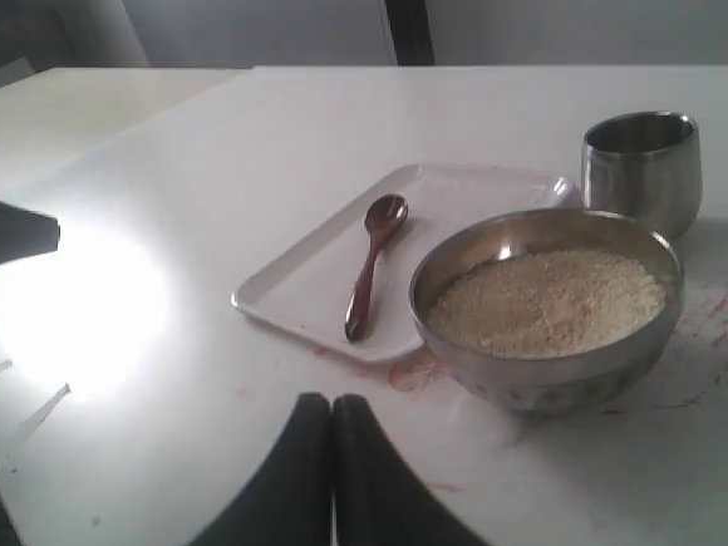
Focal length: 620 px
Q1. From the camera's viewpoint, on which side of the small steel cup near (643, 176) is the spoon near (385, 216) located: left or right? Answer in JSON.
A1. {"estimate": "left"}

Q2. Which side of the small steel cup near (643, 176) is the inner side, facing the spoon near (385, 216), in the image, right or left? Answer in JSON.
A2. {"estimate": "left"}

